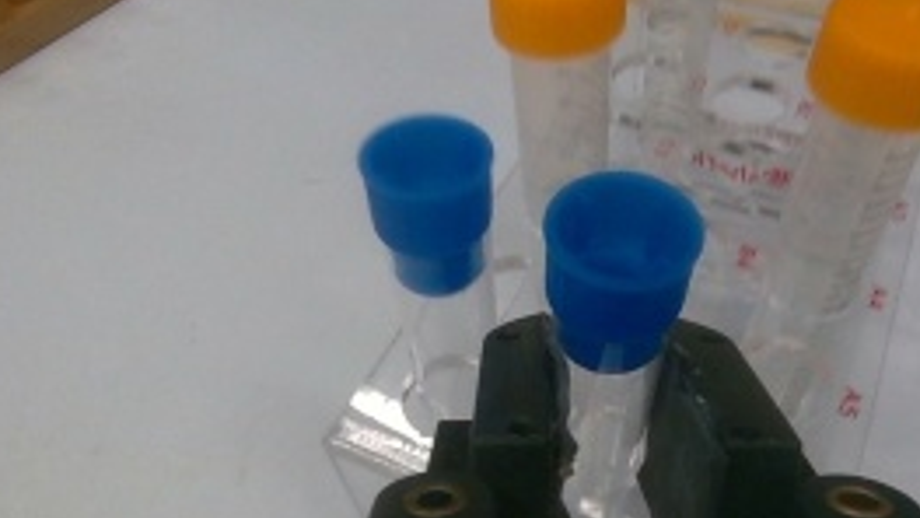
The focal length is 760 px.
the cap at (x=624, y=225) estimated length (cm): 2
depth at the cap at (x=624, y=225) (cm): 7
